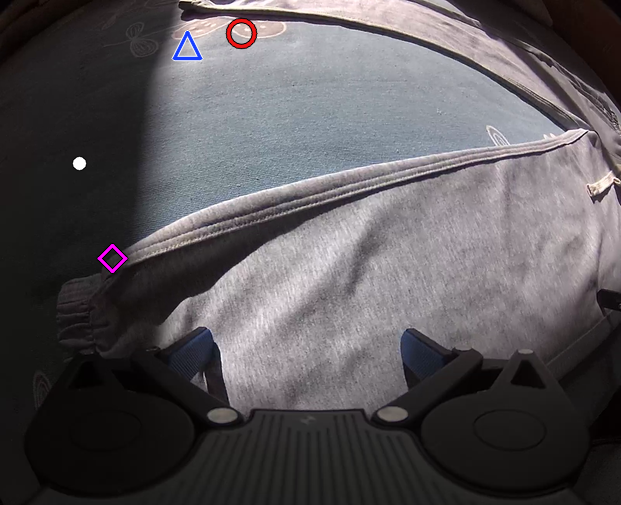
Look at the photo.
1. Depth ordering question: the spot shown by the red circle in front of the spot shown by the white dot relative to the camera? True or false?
false
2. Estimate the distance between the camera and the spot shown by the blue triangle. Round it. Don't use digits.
twenty-three centimetres
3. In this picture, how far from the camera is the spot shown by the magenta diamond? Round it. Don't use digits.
fourteen centimetres
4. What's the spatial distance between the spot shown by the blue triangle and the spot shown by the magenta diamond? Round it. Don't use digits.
twenty-five centimetres
